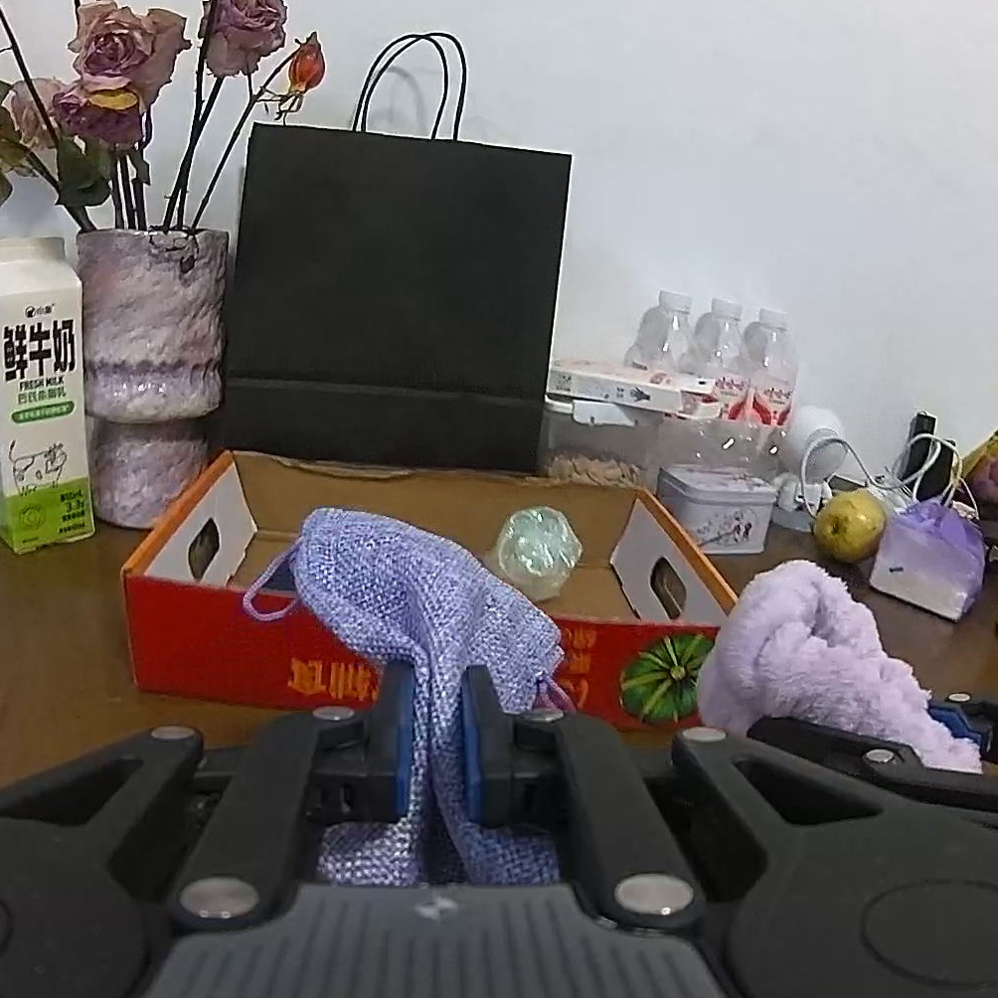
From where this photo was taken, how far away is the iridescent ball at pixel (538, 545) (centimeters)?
The z-distance from the camera to the iridescent ball at pixel (538, 545) is 51 cm.
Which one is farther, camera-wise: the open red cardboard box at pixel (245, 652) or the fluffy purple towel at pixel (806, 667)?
Of the open red cardboard box at pixel (245, 652) and the fluffy purple towel at pixel (806, 667), the one sitting further away is the open red cardboard box.
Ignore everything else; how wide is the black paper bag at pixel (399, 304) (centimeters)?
The breadth of the black paper bag at pixel (399, 304) is about 26 cm.
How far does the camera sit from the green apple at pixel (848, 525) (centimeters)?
The green apple at pixel (848, 525) sits 64 cm from the camera.
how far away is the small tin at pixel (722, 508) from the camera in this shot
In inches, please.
Looking through the camera, the small tin at pixel (722, 508) is about 25 in away.
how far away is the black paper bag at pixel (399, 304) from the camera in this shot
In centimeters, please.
Measured from the camera, the black paper bag at pixel (399, 304) is 56 cm away.
